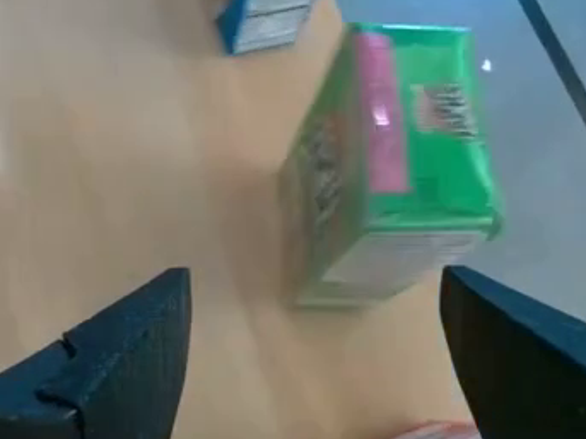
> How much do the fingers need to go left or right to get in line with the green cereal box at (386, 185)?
From here, 22mm to the right.
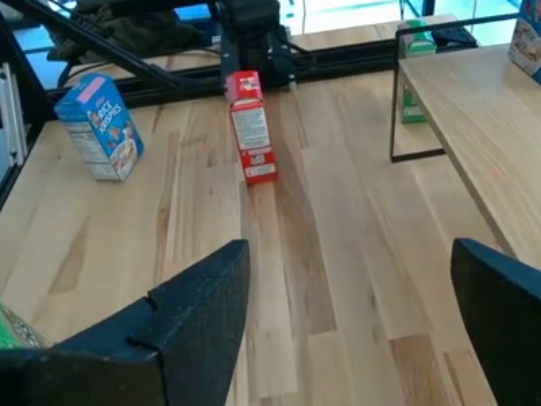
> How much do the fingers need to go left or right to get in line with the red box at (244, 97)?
From here, 91mm to the left.
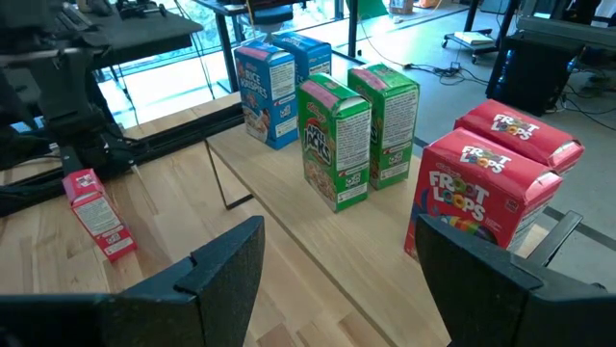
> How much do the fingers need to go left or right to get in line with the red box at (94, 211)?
From here, 308mm to the left.
